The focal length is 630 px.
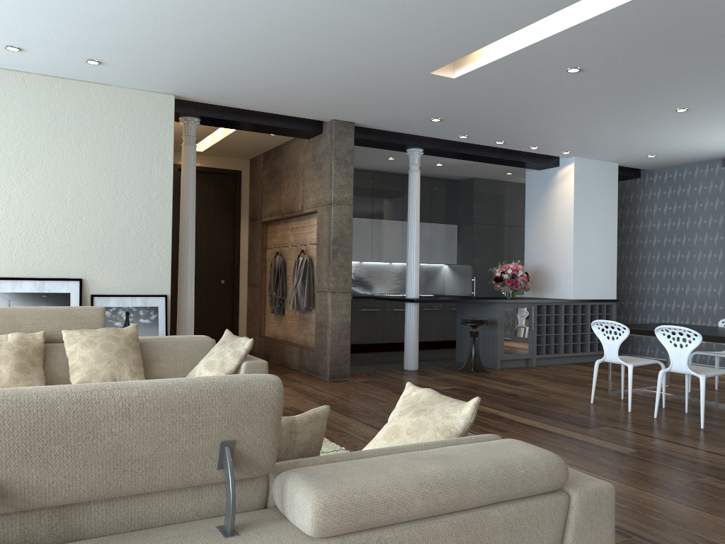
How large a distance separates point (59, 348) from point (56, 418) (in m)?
3.45

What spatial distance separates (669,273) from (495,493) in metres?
9.18

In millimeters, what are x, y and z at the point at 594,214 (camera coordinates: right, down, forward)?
(3416, -850, 9251)

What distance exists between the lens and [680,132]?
7.52 metres

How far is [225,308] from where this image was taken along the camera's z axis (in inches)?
379

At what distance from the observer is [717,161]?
907cm

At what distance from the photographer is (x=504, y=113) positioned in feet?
22.3

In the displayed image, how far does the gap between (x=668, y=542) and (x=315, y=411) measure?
2067 mm

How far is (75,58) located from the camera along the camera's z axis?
5.29 m

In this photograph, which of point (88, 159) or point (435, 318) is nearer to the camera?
point (88, 159)

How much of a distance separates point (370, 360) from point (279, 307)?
1546 mm

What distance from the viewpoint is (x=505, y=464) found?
1.70 meters

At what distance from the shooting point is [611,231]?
9424 millimetres

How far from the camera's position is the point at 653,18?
4.29 m

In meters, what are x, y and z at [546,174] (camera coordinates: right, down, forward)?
(2.79, -1.47, 9.51)

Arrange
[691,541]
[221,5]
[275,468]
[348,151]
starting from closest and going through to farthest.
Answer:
[275,468] → [691,541] → [221,5] → [348,151]

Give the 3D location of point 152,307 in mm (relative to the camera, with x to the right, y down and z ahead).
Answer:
(-2063, 351, 6171)

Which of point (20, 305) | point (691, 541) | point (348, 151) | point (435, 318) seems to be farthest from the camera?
point (435, 318)

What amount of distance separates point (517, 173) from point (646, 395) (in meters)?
4.96

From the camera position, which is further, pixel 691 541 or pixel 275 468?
pixel 691 541

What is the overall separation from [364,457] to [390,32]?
3.64 m

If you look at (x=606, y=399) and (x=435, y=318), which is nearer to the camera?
(x=606, y=399)

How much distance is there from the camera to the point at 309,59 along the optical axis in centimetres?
521
